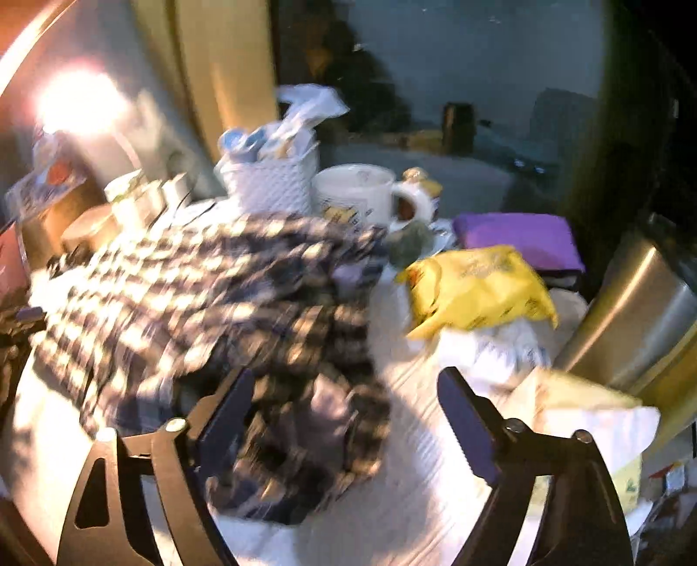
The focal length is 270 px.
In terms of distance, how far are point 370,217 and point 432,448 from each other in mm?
239

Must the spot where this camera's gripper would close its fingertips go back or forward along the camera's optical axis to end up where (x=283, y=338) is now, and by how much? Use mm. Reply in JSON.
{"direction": "forward", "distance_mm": 56}

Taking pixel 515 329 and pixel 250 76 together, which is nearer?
pixel 515 329

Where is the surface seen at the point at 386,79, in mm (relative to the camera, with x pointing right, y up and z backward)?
(62, 339, -314)

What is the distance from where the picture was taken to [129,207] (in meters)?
0.34

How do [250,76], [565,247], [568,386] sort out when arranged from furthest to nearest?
[565,247] → [250,76] → [568,386]

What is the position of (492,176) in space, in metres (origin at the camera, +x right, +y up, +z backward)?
(0.277, 0.228, -0.418)

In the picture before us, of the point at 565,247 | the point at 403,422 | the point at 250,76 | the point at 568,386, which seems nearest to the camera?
the point at 568,386

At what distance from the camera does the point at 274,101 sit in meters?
0.28

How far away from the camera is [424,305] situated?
0.689ft

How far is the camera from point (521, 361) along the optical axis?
17.3 centimetres

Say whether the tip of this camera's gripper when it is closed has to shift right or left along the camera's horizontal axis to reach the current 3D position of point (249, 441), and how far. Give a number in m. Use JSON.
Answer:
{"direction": "left", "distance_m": 0.051}

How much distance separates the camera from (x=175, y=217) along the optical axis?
14.79 inches

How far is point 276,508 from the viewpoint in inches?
4.13

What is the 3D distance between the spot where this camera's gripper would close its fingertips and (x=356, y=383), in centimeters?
5.1

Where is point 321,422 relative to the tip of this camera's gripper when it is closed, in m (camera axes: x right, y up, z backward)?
(-0.016, -0.036, -0.014)

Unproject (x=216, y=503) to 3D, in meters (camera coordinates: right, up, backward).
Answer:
(-0.069, -0.109, -0.098)

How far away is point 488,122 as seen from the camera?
0.35m

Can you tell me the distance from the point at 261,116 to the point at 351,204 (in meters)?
0.19

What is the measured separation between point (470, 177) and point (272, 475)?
0.52m

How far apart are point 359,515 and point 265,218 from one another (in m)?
0.29

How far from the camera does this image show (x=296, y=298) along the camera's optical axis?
0.22 meters

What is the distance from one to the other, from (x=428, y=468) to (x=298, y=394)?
9.9 centimetres

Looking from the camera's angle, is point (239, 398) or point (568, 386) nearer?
point (239, 398)

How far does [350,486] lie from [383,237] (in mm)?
212

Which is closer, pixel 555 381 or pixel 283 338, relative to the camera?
pixel 555 381

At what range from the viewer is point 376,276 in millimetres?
242
